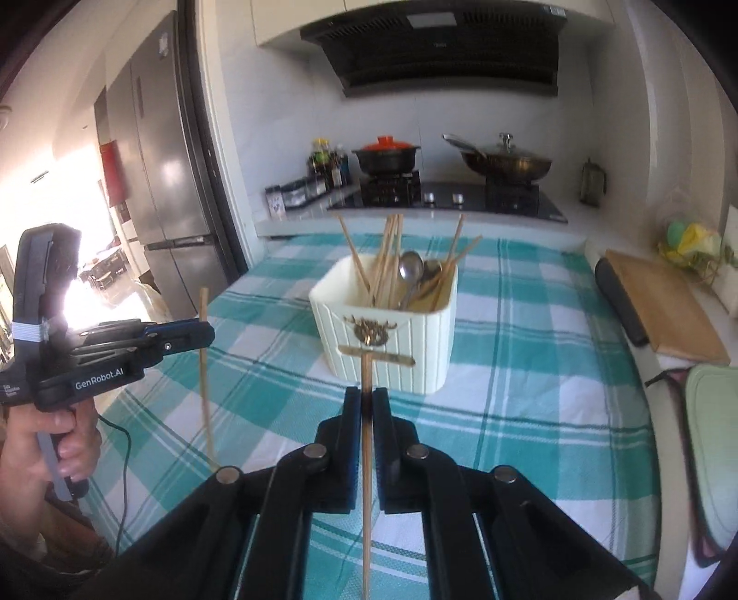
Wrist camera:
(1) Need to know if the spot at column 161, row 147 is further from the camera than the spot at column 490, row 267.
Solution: Yes
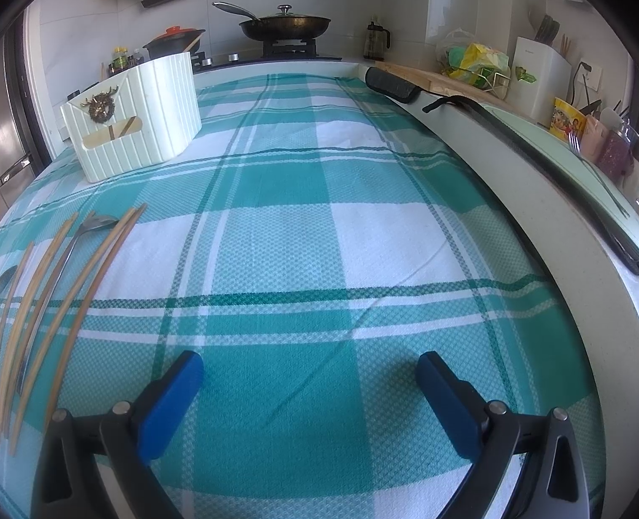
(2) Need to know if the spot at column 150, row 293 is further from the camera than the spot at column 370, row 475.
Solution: Yes
